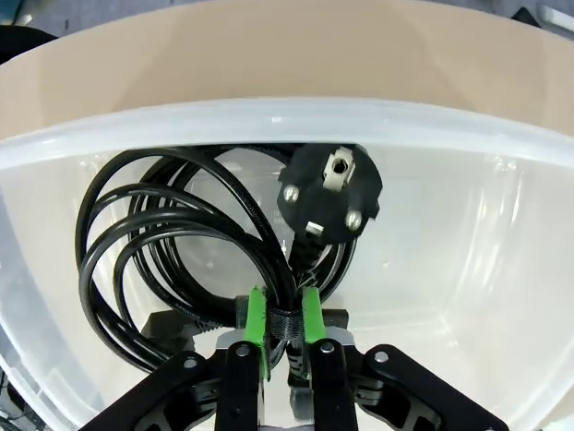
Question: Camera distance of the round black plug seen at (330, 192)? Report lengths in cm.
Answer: ~12.2 cm

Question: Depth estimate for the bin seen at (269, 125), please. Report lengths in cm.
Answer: ~7.9 cm

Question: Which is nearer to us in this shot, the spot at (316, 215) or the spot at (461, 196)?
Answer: the spot at (316, 215)

